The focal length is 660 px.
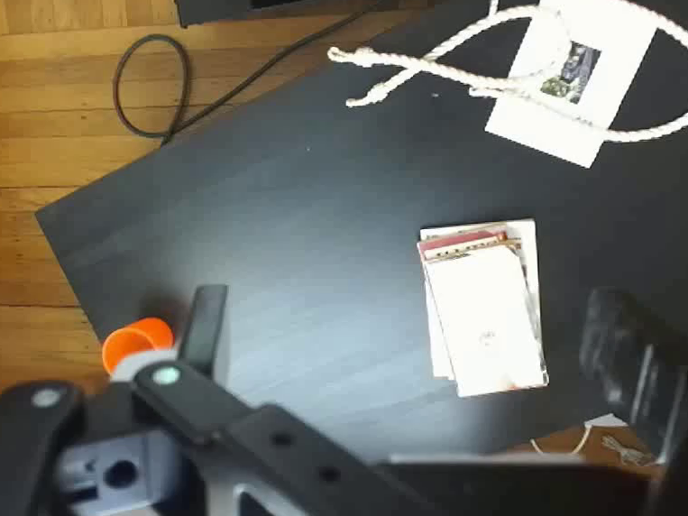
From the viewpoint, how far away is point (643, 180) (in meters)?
0.811

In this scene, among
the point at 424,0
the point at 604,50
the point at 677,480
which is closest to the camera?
the point at 677,480

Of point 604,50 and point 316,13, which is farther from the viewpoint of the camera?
point 316,13

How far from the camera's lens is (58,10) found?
4.293 feet

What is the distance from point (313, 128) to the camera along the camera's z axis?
32.71 inches

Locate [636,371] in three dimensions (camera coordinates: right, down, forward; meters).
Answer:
(0.060, 0.023, 0.145)

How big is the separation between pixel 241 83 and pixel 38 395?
4.118 ft

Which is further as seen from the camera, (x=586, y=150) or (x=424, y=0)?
(x=424, y=0)

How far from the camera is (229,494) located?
0.094 metres

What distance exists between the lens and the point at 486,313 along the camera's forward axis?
826 millimetres

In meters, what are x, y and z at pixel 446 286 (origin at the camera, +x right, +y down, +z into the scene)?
(0.123, 0.034, 0.823)

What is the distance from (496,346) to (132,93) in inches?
35.97

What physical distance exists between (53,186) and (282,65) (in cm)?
57.1

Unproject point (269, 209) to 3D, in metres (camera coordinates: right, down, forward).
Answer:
(-0.099, -0.063, 0.858)

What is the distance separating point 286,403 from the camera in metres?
0.914

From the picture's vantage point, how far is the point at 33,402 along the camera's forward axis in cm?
10.1

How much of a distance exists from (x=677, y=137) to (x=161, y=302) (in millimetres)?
672

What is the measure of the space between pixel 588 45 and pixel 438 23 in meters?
0.170

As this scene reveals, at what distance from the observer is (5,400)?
0.338 ft

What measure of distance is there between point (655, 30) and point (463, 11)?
21.0cm

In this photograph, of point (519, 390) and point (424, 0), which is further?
point (424, 0)

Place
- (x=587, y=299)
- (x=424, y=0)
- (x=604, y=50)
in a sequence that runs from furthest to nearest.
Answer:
(x=424, y=0), (x=587, y=299), (x=604, y=50)

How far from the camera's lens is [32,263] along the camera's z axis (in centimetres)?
143.0
